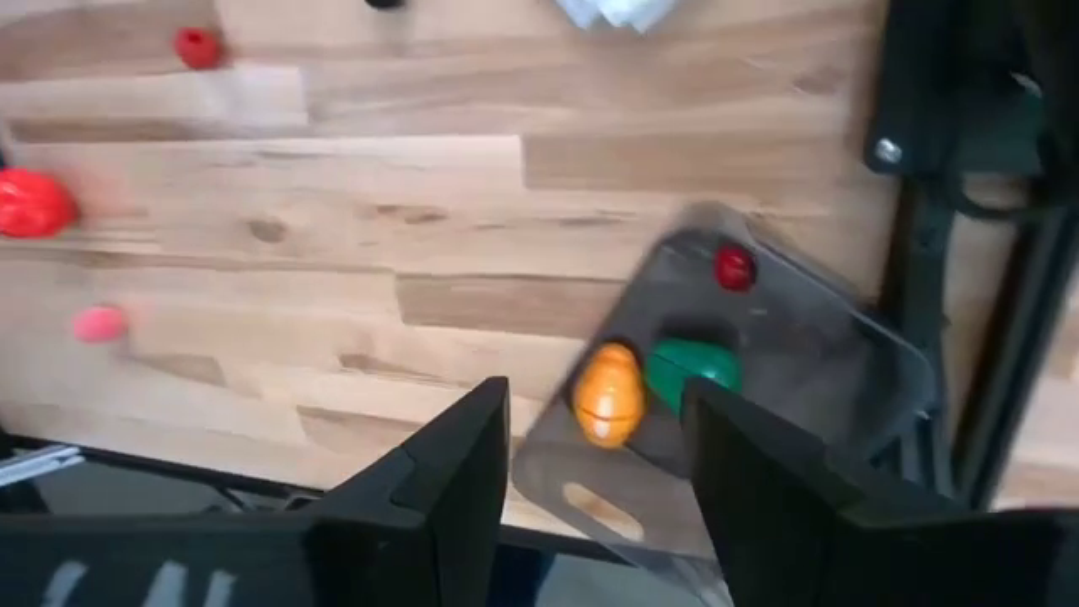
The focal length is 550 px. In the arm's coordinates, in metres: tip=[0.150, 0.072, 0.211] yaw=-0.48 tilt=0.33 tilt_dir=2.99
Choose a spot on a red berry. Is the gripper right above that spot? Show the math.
Red berry: at (196, 42)
Spot straight below the gripper: (697, 163)
Gap right in the picture ≈ -0.310 m
Gap up in the picture ≈ 0.061 m
Picture right, in the arm's axes = (cos(yaw), sin(yaw)) = (cos(-0.48), sin(-0.48)) = (0.887, -0.462)
Picture up, in the arm's axes = (-sin(yaw), cos(yaw)) = (0.462, 0.887)
Move = gap right × picture right + gap up × picture up = -0.310 × (0.887, -0.462) + 0.061 × (0.462, 0.887) = (-0.247, 0.197) m
New position = tip + move = (0.150, 0.072) + (-0.247, 0.197) = (-0.097, 0.269) m
Distance to move = √((-0.247)² + 0.197²) = 0.316 m
Lined up (within 0.02 m)? 0.316 ≥ 0.02, so no
